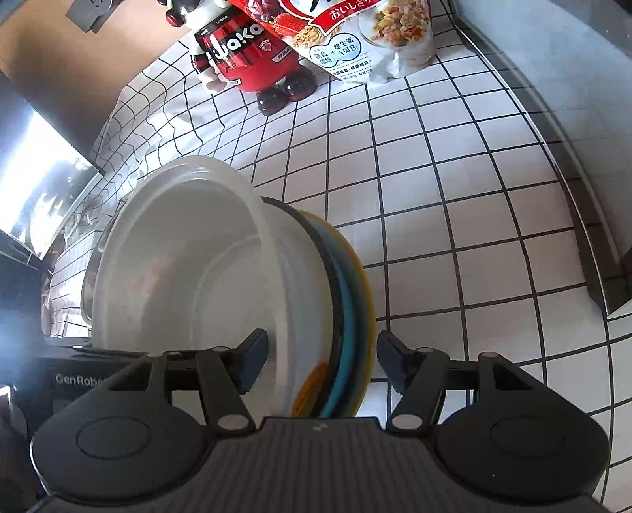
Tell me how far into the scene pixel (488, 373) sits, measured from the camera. Roughly 7 centimetres.
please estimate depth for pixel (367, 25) Roughly 22 centimetres.
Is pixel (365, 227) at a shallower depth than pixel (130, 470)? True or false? False.
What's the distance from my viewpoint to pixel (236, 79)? Roughly 31 centimetres.
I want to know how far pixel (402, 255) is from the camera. Roughly 19 centimetres.
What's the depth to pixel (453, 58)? Roughly 26 centimetres.
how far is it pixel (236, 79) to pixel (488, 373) Roughly 39 centimetres.
